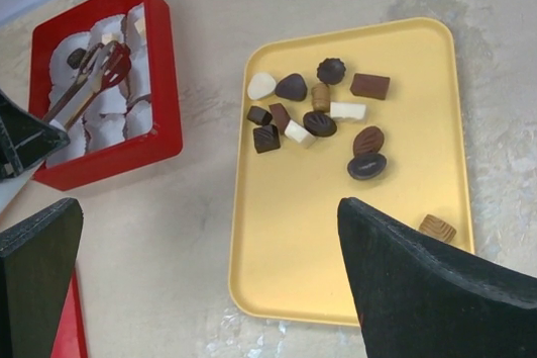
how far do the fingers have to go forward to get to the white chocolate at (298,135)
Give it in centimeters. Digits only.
22.1
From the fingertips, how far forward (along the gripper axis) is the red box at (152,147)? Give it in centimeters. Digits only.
25.0
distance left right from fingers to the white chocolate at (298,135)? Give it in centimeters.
right 8.9
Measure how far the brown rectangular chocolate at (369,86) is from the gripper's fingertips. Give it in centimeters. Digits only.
34.6
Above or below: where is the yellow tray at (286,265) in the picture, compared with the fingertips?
below
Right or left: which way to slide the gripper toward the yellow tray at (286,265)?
right
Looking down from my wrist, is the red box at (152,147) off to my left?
yes
